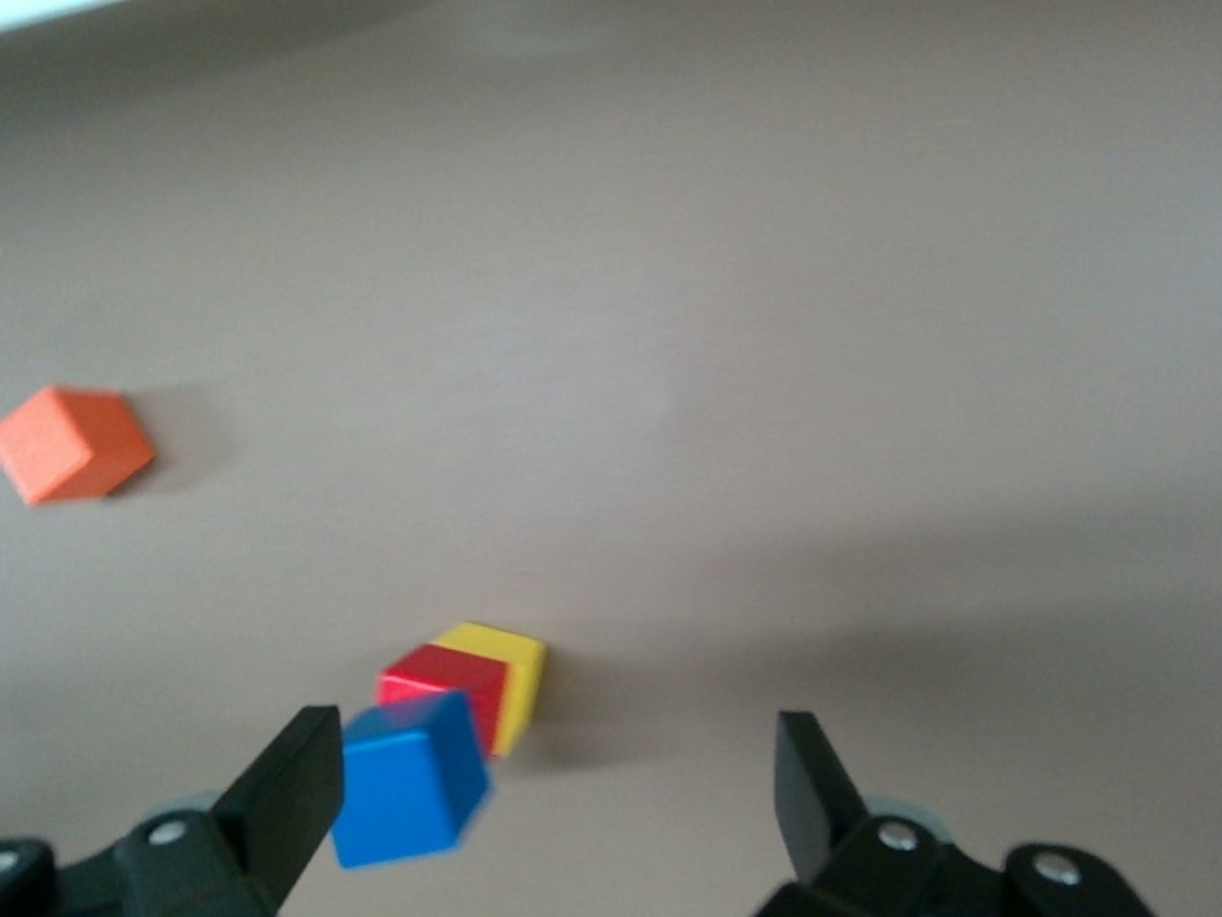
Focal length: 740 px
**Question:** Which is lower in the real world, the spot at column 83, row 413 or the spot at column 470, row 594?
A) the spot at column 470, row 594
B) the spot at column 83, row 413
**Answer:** A

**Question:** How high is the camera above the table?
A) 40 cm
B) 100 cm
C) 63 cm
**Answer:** A

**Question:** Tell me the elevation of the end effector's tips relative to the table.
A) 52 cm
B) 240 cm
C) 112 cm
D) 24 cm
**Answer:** D

